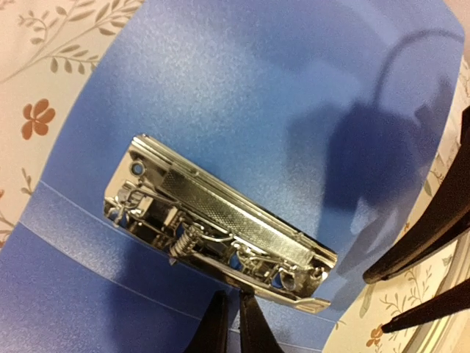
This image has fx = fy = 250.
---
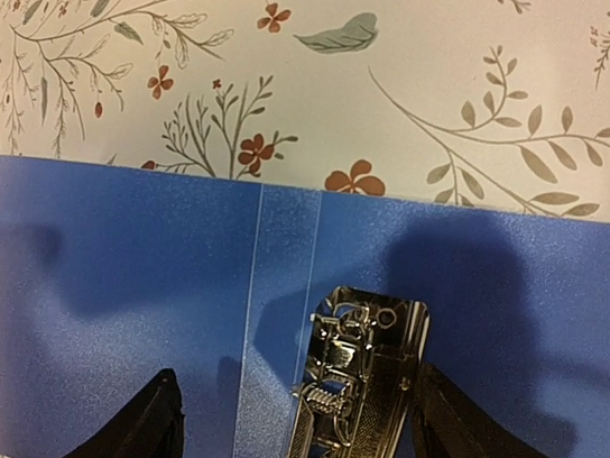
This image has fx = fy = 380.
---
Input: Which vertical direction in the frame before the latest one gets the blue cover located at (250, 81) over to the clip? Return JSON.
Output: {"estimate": "down"}
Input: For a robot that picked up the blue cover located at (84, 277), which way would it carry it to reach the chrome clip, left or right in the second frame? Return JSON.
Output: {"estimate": "right"}
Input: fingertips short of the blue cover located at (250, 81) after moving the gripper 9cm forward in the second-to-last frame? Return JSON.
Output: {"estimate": false}
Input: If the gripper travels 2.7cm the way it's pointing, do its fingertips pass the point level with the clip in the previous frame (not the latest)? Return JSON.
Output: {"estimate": true}
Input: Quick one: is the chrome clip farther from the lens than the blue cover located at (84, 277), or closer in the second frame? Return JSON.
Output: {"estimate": "closer"}
